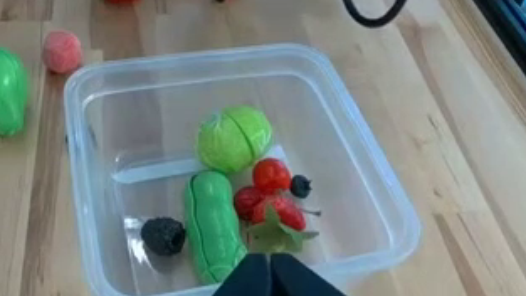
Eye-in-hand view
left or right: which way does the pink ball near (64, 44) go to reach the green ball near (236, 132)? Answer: Right
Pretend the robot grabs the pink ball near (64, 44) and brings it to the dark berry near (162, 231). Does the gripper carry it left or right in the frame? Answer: Right
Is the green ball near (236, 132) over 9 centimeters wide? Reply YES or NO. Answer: NO
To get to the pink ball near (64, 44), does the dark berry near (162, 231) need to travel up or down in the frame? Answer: Up
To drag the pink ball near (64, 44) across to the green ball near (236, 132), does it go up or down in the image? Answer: Down
